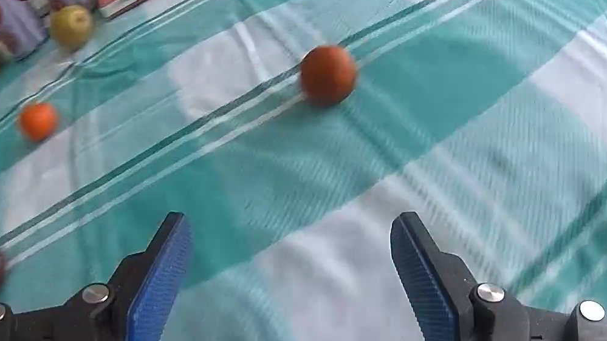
Query: Along the viewing direction, how far away is the small red fruit located at x=327, y=76? Round it.
Result: 20 cm.
Query: Jaw opening for the small red fruit located at x=327, y=76? Round it.
Result: 3 cm.
